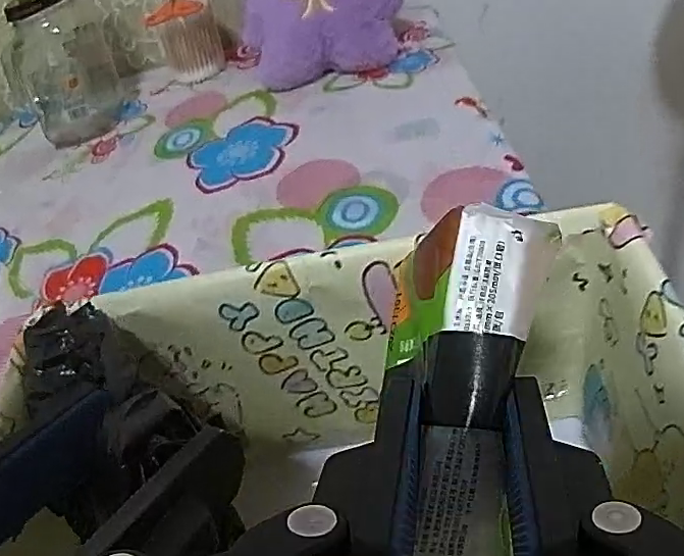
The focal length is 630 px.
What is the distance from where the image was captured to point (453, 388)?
111 millimetres

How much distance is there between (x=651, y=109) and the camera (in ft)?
2.35

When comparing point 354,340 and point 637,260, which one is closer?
point 637,260

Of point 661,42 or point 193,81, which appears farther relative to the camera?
point 661,42

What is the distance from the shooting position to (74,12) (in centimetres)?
47.4

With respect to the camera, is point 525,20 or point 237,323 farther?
point 525,20

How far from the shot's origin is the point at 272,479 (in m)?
0.22

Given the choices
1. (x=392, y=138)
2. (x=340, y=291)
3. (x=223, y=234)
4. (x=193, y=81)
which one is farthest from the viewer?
(x=193, y=81)

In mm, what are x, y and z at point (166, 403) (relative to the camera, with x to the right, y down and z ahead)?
(-45, 31, 152)

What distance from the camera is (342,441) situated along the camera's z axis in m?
0.23

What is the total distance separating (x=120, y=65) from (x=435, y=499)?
0.64 metres

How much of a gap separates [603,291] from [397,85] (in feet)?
1.12

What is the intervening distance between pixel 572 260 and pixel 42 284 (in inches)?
13.32

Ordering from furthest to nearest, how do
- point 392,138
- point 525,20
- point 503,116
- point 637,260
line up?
point 503,116, point 525,20, point 392,138, point 637,260

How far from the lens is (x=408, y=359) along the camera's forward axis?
5.40 inches

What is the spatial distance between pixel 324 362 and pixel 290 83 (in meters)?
0.36

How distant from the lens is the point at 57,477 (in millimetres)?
132

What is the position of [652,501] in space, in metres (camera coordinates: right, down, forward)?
(0.079, 0.060, 0.143)

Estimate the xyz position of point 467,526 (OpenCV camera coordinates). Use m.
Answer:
(0.022, 0.046, 0.108)

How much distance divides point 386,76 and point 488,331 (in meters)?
0.42

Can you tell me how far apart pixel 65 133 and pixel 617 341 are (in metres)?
0.51

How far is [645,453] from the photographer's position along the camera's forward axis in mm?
146

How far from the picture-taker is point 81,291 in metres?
0.37
